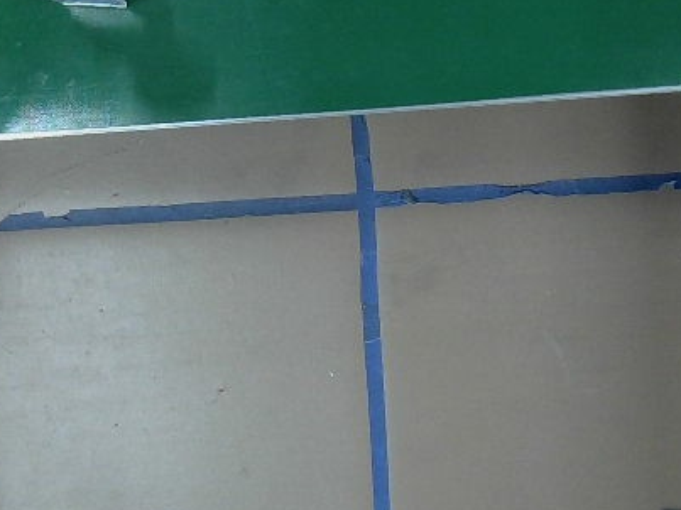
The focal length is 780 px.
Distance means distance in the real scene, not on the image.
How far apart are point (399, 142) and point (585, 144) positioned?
109 mm

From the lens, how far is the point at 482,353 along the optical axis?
47.0 centimetres

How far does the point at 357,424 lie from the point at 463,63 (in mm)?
226

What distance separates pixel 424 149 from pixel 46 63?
208mm

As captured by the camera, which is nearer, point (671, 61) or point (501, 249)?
point (671, 61)

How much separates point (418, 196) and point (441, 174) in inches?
0.74

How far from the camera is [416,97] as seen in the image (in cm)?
38.0

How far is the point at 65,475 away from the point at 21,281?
0.12m

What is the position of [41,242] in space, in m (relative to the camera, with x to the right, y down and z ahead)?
(-0.177, -0.008, 0.468)

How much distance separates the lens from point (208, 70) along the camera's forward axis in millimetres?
380

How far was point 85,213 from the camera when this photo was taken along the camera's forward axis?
46.5cm

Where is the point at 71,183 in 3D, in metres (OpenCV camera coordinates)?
(-0.158, -0.042, 0.463)

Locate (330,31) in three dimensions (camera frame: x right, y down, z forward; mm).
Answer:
(-5, -108, 377)

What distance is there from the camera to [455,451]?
0.48 m

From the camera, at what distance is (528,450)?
476mm

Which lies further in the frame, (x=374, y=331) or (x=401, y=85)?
(x=374, y=331)

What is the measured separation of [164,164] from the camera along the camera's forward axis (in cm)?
46.0

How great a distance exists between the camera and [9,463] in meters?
0.48

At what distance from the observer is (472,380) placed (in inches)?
18.58

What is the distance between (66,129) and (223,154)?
98mm
